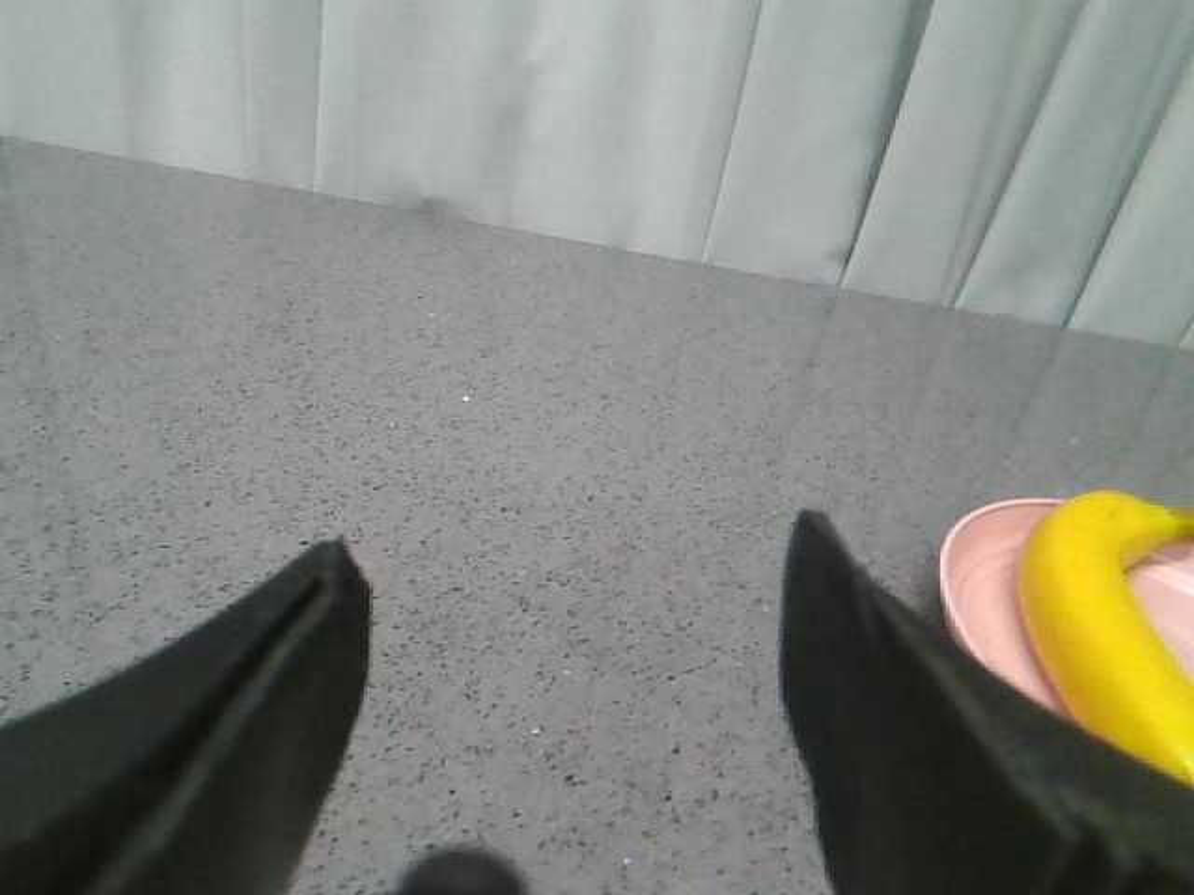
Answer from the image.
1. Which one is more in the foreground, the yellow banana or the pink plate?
the yellow banana
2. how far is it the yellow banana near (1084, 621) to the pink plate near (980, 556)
0.077 metres
